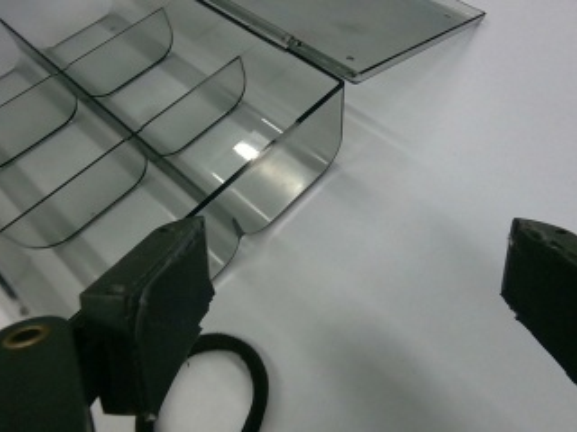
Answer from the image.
Depth-wise, of the spot at (514, 137) and the spot at (164, 382), the nearer is the spot at (164, 382).
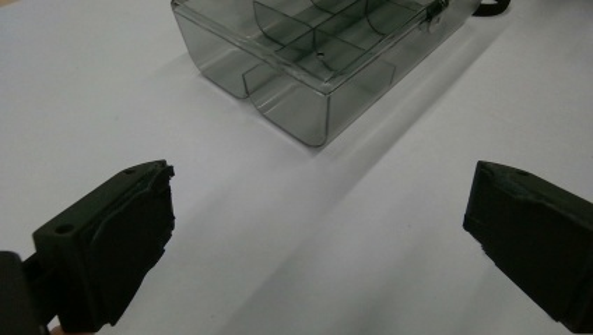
Depth-wise, of the spot at (541, 84) and the spot at (506, 291), the nearer is the spot at (506, 291).
